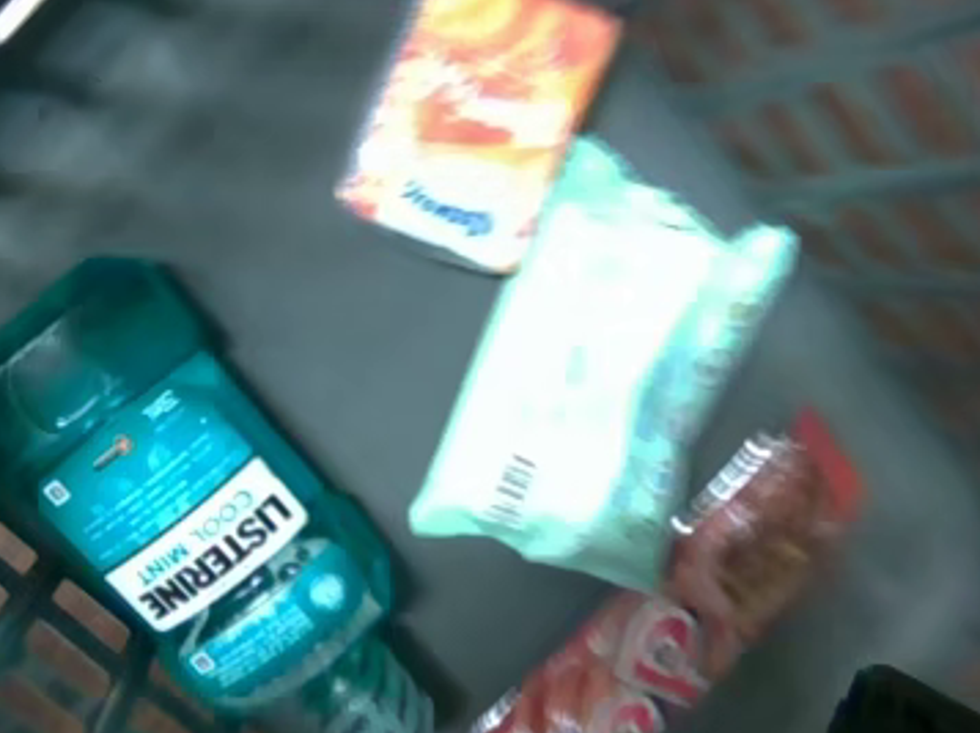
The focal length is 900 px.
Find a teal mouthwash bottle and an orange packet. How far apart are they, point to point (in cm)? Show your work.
Teal mouthwash bottle: at (94, 418), depth ≈ 24.4 cm
Orange packet: at (509, 45), depth ≈ 24.9 cm
Difference in the image plane ≈ 15.5 cm
Depth difference = 24.9 - 24.4 = 0.5 cm
Straight-line distance = sqrt(difference in the image plane^2 + depth difference^2) = sqrt(15.5^2 + 0.5^2) = 15.5 cm
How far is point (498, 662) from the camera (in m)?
0.310
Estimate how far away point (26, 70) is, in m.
0.245
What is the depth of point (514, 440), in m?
0.289
